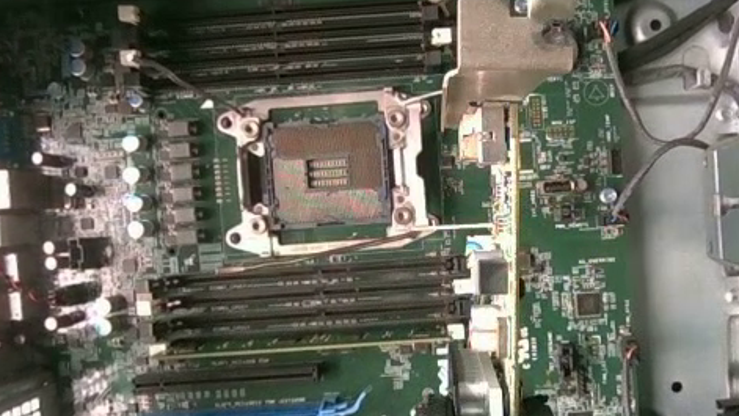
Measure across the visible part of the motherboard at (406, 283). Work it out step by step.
True size ≈ 29.3 cm
Edges: (11, 307), (626, 270)
Size in the image = √((626 − 11)² + (307 − 270)²) = 616 px
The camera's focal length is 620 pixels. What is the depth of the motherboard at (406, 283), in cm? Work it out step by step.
Distance = focal length × true size ÷ size in the image = 620 × 29.3 ÷ 616 = 29.5 cm
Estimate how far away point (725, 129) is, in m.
0.312
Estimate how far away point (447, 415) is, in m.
0.136
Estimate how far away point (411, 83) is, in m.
0.297
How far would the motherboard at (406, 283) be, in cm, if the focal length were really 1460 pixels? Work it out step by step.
Distance = focal length × true size ÷ size in the image = 1460 × 29.3 ÷ 616 = 69.4 cm
